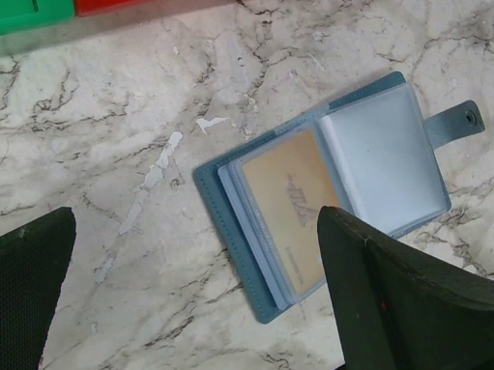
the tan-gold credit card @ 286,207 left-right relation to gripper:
Right.
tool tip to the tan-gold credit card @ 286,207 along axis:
5.7 cm.
